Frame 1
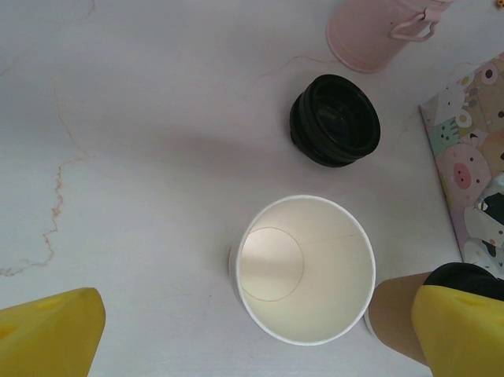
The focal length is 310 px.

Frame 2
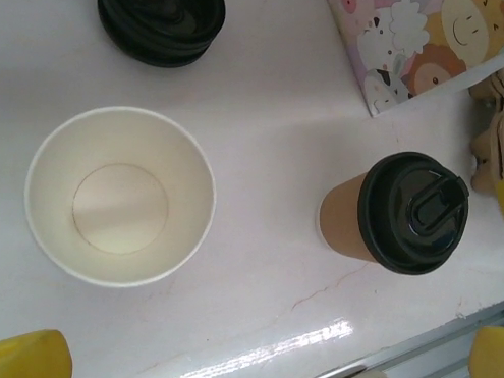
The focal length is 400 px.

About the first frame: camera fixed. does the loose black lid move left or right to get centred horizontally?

Left

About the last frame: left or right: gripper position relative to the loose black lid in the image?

Right

